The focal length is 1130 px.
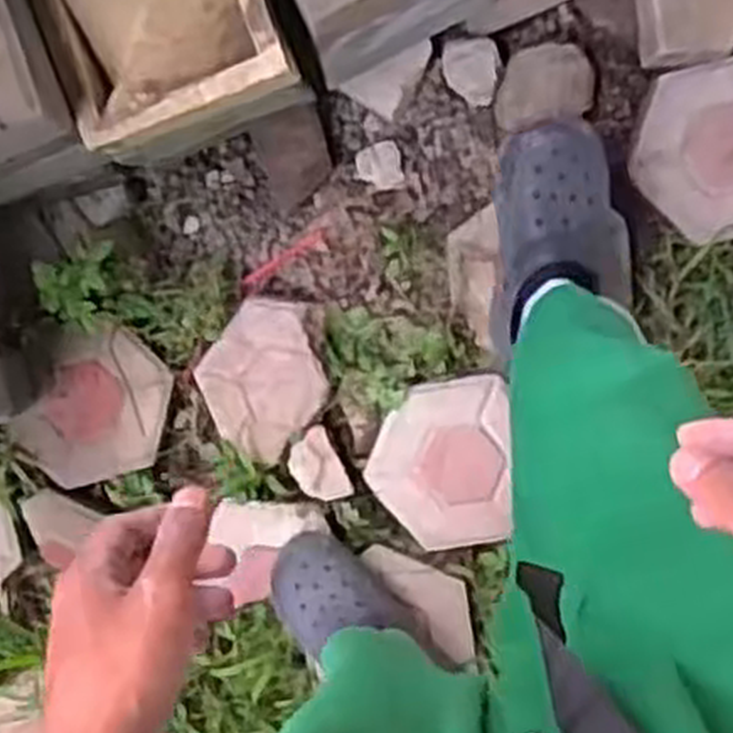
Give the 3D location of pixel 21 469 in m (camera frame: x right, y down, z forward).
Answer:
(-0.417, 0.124, 1.326)

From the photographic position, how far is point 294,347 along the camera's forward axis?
132.2cm

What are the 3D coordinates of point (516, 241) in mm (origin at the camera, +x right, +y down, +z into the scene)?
(154, -128, 1192)

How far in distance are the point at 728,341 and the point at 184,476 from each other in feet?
2.146

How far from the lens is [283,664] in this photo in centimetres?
133.0

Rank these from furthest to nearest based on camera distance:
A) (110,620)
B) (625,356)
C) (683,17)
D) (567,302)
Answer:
(683,17)
(567,302)
(625,356)
(110,620)

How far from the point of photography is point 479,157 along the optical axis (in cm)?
131.8

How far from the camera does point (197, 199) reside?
4.447 ft

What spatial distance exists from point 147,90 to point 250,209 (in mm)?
329

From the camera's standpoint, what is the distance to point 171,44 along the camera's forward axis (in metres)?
1.015

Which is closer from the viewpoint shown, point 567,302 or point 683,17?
point 567,302

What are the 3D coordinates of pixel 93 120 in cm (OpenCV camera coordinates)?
(-24.6, -22.2, 101.0)

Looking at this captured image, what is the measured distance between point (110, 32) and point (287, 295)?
0.420m

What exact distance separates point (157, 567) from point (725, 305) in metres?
1.009

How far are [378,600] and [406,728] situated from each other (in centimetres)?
78.4

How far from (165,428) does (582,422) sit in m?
0.670

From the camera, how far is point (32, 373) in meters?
1.293

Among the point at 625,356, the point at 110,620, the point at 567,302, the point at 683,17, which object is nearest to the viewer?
the point at 110,620

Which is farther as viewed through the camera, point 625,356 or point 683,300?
point 683,300

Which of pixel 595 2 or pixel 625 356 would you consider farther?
pixel 595 2

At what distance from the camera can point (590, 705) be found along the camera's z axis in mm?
452

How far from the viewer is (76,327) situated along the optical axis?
50.31 inches

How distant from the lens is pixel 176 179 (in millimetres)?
1342
